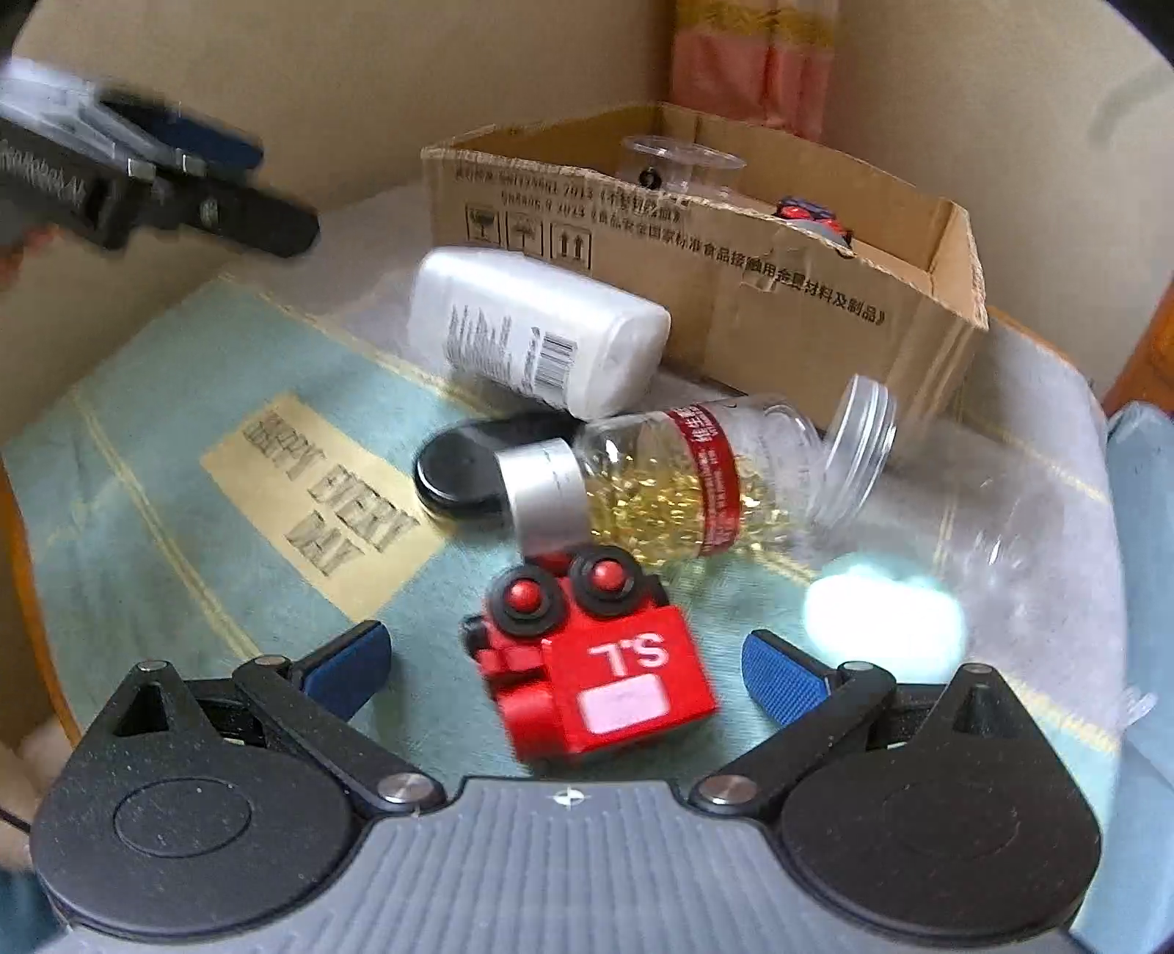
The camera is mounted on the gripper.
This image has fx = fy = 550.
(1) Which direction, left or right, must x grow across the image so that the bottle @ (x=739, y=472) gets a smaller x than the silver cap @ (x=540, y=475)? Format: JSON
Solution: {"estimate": "left"}
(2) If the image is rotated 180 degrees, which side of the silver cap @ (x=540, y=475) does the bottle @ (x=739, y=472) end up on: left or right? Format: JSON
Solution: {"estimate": "left"}
